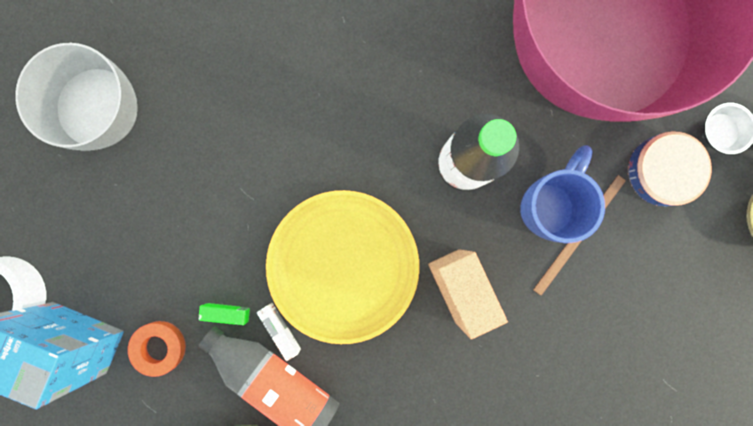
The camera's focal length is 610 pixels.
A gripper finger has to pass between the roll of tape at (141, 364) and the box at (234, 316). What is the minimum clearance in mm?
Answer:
34mm
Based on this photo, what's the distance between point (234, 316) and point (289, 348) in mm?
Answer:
72mm
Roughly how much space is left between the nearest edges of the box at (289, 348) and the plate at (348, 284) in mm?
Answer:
7mm
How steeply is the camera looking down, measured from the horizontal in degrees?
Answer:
88°
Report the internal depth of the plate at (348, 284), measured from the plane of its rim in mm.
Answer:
16mm
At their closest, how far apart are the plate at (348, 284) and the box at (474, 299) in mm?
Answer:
13mm
